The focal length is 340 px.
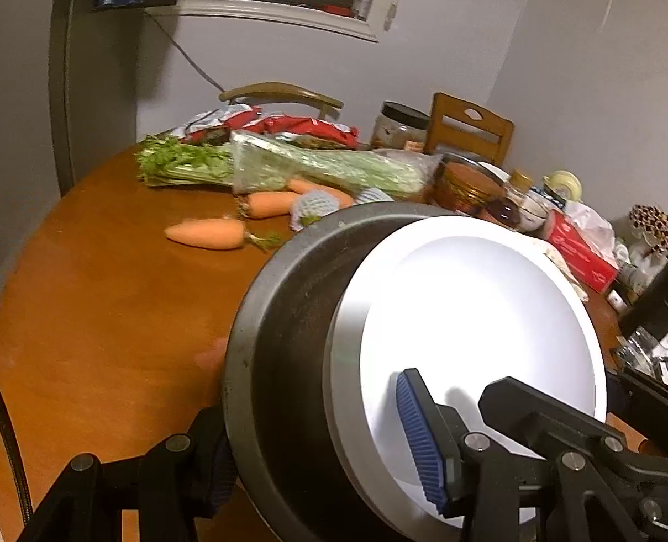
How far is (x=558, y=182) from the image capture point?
0.757 metres

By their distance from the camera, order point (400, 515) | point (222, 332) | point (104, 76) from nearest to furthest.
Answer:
point (400, 515) < point (222, 332) < point (104, 76)

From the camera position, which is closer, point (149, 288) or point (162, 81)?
point (149, 288)

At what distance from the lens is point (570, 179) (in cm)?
73.5

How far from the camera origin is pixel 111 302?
25.9 cm

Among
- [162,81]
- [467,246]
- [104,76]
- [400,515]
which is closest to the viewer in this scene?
[400,515]

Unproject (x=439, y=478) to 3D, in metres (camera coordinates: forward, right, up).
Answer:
(0.067, 0.025, -0.049)

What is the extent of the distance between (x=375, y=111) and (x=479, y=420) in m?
1.440

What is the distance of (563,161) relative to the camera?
0.988 m

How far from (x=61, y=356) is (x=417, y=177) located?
0.481m

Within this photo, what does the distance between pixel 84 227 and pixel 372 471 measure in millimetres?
402

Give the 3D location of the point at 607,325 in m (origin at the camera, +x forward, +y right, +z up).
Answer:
(0.462, 0.497, -0.091)

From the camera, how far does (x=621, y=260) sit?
1.908 ft

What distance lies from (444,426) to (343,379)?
3.2 cm

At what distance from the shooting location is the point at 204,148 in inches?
15.49

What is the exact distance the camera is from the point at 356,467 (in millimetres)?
67

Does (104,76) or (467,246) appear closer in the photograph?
(467,246)

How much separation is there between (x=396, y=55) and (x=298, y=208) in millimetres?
1176

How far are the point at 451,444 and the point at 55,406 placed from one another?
26.3 cm

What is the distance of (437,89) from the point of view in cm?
130.7

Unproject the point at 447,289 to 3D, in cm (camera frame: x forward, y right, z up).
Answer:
(12.4, 4.3, -0.7)

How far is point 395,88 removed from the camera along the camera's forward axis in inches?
50.55
